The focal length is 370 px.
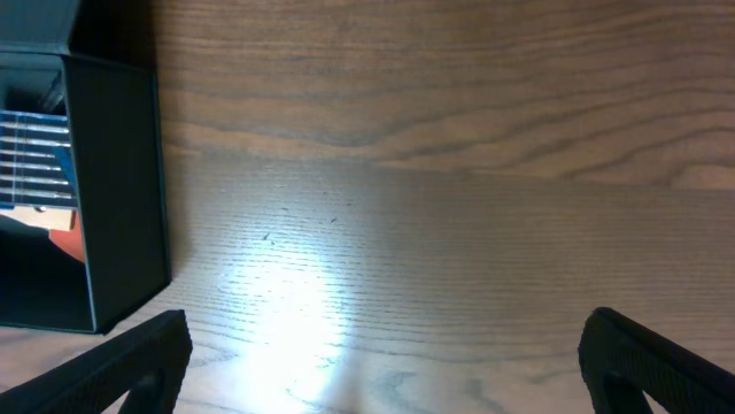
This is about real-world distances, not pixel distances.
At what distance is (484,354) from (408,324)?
7.0 centimetres

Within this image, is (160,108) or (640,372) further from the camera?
(160,108)

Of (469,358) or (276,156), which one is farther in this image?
(469,358)

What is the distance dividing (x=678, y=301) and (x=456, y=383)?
0.191m

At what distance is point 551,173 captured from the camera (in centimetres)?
28.1

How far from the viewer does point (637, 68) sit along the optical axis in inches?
10.24

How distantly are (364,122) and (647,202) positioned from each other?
0.732ft

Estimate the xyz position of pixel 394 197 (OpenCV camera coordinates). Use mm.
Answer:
(24, -6, 296)

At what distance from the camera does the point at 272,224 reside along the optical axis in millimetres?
310

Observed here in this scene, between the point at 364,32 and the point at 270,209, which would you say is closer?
the point at 364,32

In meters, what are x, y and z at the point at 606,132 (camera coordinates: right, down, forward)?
(0.178, -0.053, 0.271)

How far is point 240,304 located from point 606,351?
304mm

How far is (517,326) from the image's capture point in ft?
1.020

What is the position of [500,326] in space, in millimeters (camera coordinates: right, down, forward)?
(114, 101, 312)

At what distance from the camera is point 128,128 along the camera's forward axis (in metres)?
0.270

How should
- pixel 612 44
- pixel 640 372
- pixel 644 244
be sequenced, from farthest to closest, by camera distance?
1. pixel 644 244
2. pixel 612 44
3. pixel 640 372

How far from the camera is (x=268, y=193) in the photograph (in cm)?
30.4

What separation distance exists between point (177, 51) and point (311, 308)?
9.20 inches

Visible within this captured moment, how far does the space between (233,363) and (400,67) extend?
11.71 inches

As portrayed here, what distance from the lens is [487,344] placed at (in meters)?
0.317

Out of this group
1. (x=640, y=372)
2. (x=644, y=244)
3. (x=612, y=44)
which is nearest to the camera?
(x=640, y=372)

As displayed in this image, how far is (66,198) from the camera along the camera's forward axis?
0.945ft

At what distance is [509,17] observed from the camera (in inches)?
10.23
